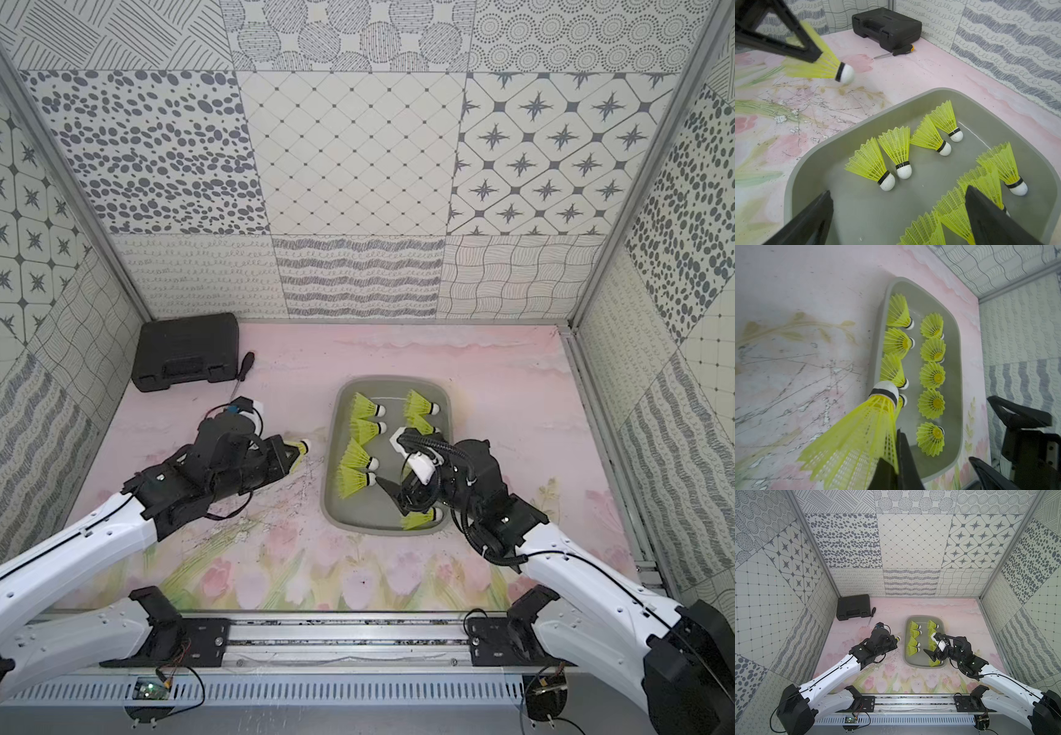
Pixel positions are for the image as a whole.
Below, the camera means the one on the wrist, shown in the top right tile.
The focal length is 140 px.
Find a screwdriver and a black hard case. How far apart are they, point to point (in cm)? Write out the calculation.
Screwdriver: pixel (895, 53), depth ≈ 50.4 cm
Black hard case: pixel (886, 26), depth ≈ 51.0 cm
Offset across the image ≈ 9.9 cm
Depth offset = 51.0 − 50.4 = 0.6 cm
Total distance = √(offset across the image² + depth offset²) = √(9.9² + 0.6²) = 9.9 cm
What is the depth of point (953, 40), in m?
0.556
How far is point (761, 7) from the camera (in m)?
0.138
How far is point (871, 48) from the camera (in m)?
0.539
